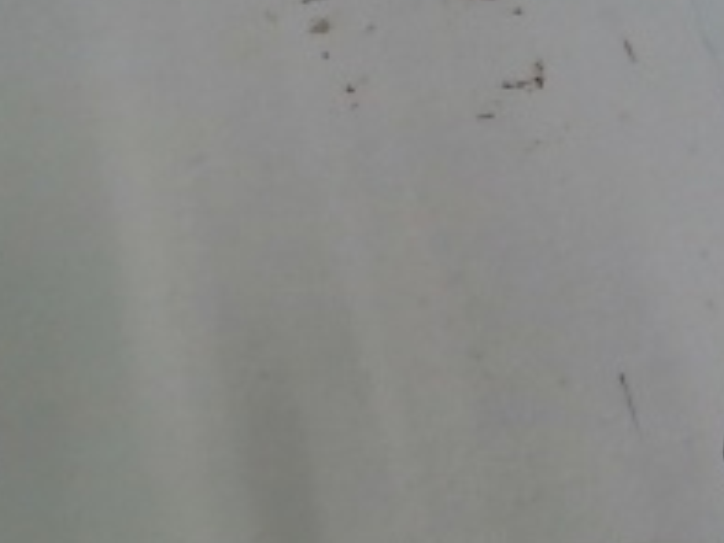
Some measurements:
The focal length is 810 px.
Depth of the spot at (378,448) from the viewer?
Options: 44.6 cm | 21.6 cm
21.6 cm
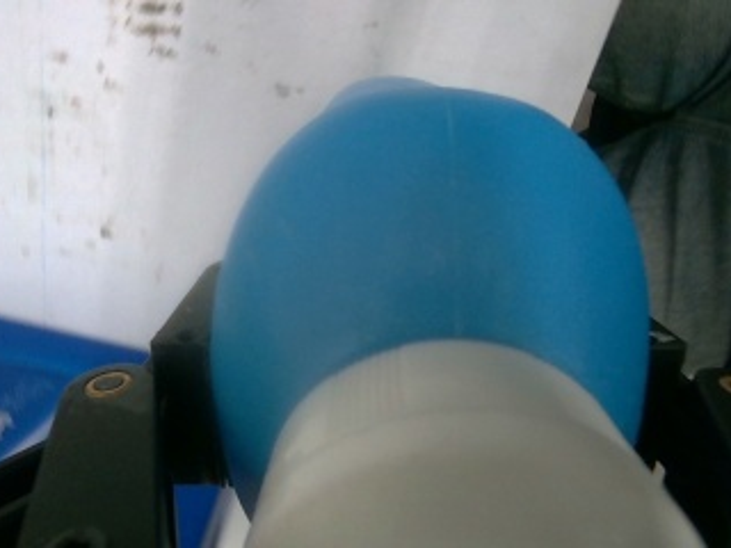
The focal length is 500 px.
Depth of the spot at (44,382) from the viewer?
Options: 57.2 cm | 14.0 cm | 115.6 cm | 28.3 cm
28.3 cm
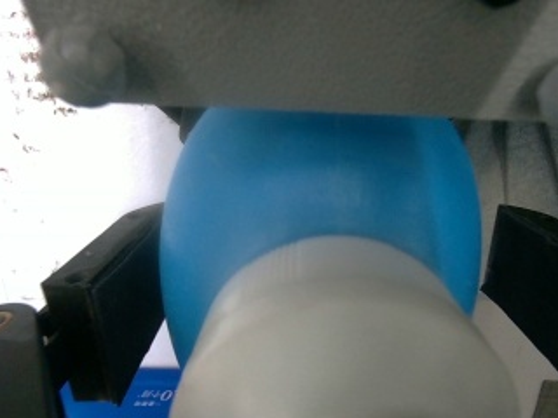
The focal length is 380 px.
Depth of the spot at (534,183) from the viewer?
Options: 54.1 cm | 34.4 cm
34.4 cm
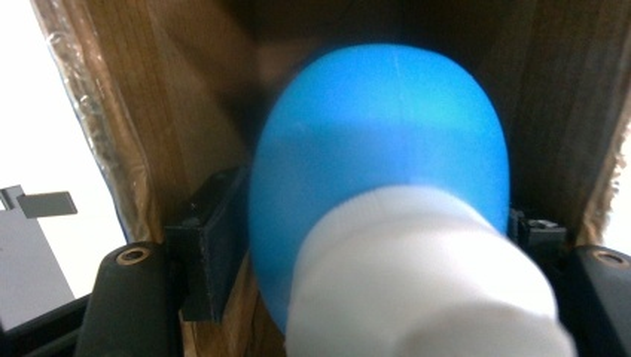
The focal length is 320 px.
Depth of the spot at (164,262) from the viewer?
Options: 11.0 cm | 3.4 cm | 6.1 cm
6.1 cm
